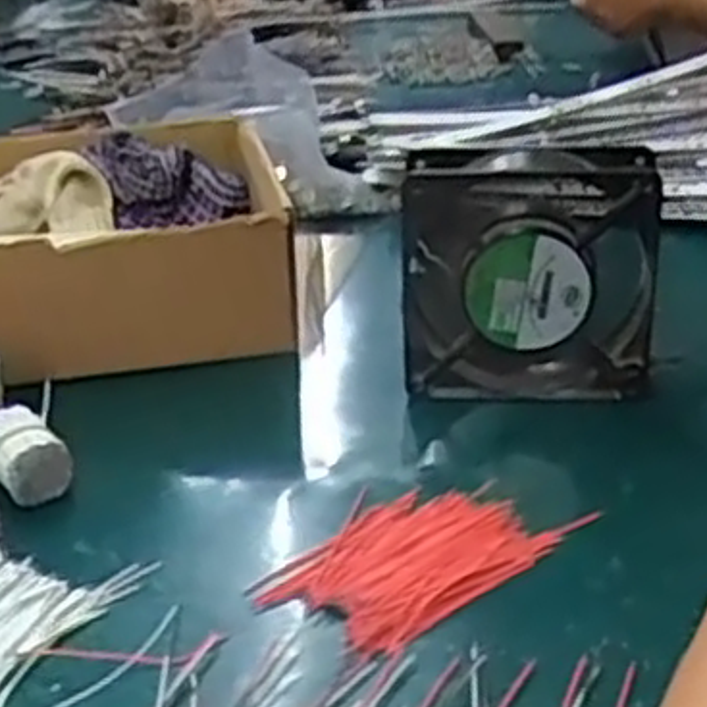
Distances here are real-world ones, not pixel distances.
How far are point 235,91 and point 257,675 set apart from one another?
655 mm

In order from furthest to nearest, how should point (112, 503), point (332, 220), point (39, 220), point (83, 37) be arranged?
point (83, 37) > point (332, 220) > point (39, 220) > point (112, 503)

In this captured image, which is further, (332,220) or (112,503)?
(332,220)

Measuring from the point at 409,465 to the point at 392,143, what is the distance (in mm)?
436

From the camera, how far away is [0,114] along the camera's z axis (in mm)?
1153

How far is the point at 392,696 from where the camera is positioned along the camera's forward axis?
420 mm

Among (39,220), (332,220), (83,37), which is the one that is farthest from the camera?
(83,37)

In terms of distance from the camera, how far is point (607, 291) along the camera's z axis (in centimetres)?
61.4

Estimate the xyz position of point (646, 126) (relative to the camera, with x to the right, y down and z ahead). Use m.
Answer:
(0.228, -0.176, 0.964)

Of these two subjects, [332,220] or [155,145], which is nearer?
[155,145]

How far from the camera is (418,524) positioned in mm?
510

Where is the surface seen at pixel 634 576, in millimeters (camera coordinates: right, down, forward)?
(111, 88, 479)

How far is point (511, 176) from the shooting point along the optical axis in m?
0.583

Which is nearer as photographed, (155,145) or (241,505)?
(241,505)

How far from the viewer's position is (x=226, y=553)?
0.508m

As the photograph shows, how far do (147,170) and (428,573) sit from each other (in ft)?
1.120

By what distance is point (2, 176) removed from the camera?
0.732 metres

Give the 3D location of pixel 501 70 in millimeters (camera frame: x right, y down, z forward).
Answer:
(147, -279, 1228)

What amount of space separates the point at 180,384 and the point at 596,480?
223mm

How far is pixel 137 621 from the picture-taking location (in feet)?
1.529

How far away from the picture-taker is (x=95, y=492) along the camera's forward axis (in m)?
0.550

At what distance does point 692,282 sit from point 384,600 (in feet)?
1.385

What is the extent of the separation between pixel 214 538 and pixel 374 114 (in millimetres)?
542
